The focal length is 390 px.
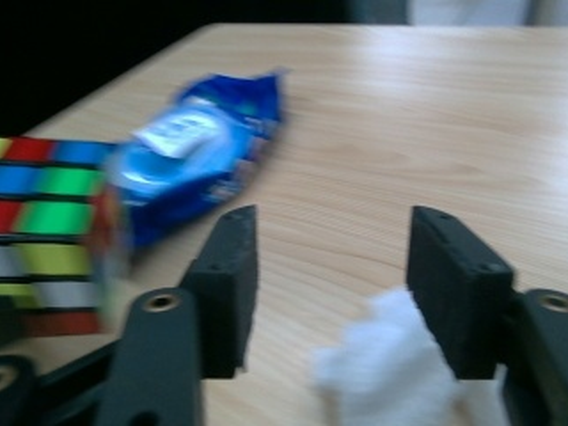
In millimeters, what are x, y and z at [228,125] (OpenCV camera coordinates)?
(-46, -74, 327)

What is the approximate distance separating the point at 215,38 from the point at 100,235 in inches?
20.12

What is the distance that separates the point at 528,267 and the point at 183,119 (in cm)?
26.9

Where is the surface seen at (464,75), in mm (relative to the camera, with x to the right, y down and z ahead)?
(166, -127, 346)

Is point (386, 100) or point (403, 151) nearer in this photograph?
point (403, 151)

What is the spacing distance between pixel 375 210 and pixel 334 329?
87 millimetres

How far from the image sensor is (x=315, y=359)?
0.609 feet

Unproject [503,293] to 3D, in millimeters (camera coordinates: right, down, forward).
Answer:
(39, 14, 66)

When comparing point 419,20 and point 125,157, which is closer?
point 125,157

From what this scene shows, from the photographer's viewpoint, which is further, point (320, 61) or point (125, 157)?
point (320, 61)

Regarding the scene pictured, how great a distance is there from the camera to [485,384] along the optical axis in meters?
0.158

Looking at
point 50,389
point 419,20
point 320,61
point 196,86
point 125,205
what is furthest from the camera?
point 419,20

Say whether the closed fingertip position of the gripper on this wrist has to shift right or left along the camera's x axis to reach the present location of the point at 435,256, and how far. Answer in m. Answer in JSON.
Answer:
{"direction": "right", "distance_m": 0.018}

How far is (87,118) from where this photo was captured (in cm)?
46.2

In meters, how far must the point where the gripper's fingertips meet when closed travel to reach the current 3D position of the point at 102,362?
0.068

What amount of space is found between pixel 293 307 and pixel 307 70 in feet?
0.990

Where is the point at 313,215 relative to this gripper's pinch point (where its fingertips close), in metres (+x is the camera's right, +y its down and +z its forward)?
(0.006, -0.005, 0.146)

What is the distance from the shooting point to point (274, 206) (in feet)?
0.896

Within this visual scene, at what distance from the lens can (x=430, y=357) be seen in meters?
0.173

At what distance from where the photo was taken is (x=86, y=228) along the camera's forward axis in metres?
0.131

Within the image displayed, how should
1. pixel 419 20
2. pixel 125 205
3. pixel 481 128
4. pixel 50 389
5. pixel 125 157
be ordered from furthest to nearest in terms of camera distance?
pixel 419 20, pixel 125 157, pixel 481 128, pixel 125 205, pixel 50 389

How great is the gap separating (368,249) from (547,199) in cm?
11.1

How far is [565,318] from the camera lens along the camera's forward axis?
0.059m

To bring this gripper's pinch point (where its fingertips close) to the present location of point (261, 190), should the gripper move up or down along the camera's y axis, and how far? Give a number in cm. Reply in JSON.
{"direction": "up", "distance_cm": 2.3}

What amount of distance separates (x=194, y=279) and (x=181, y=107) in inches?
11.81

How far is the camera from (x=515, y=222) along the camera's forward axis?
21.5 cm

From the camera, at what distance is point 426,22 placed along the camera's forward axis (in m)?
2.075
